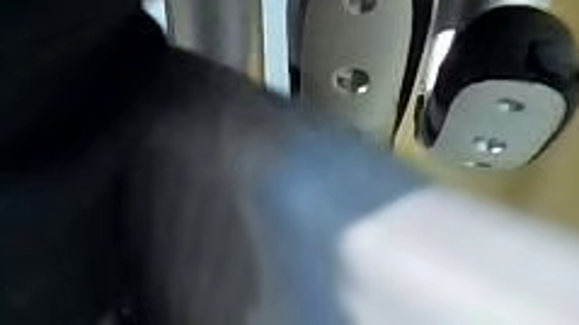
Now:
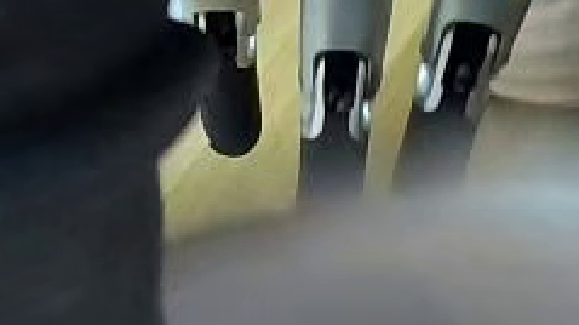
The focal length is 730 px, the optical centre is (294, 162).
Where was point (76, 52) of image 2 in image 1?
on the gripper
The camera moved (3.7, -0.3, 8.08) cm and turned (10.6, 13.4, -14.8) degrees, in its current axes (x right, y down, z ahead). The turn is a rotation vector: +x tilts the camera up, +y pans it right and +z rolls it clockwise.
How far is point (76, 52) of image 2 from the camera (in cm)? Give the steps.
Match in image 1: it moves with the camera, so can't triangulate
Depth ≈ 5.5 cm
